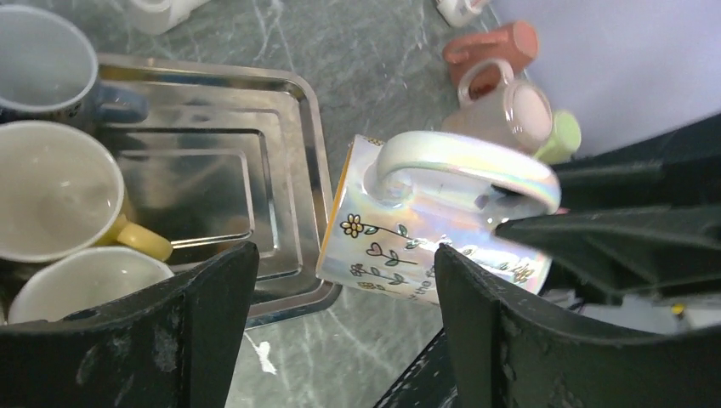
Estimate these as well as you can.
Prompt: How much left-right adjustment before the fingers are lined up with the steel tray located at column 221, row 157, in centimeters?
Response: That's 13.1cm left.

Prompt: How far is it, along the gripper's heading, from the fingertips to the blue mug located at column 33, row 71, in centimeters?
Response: Approx. 14.7cm.

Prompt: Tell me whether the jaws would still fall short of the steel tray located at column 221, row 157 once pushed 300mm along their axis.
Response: nope

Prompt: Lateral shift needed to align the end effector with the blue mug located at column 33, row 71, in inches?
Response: 8.7in left.

